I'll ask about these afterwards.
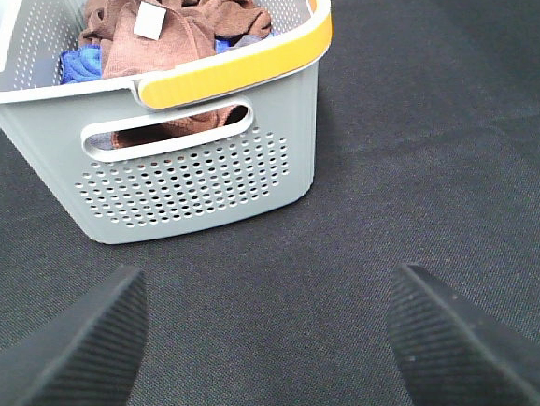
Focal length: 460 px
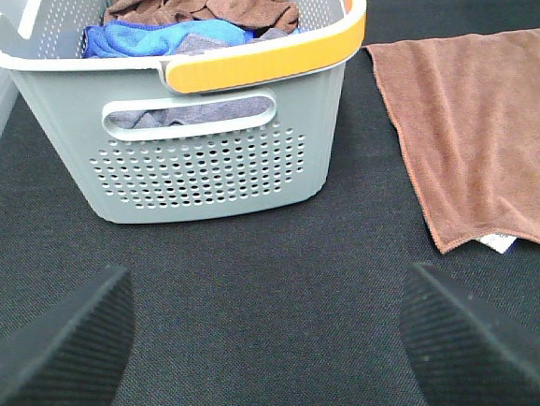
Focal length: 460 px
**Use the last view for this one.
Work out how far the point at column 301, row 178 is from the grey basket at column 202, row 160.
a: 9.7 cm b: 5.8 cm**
a

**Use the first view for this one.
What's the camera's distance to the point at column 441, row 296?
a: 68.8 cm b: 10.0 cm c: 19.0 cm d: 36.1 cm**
b

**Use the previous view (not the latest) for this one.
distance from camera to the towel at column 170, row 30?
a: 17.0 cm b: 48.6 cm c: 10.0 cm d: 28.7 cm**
b

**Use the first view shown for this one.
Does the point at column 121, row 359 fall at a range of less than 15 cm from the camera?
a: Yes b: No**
a

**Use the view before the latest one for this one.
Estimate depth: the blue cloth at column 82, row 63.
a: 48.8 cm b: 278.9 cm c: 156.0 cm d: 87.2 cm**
a

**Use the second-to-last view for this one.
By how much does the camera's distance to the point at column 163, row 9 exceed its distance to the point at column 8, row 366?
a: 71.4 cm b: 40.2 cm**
b

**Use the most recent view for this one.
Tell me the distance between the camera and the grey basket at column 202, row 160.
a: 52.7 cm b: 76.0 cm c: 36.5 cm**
c

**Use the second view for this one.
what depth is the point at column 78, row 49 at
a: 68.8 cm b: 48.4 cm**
b

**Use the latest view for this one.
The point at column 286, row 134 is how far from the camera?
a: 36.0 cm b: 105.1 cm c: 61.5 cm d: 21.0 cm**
a

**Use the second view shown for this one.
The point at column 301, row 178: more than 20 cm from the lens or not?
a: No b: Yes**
b

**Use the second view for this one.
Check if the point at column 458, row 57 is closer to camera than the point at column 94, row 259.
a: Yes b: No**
b

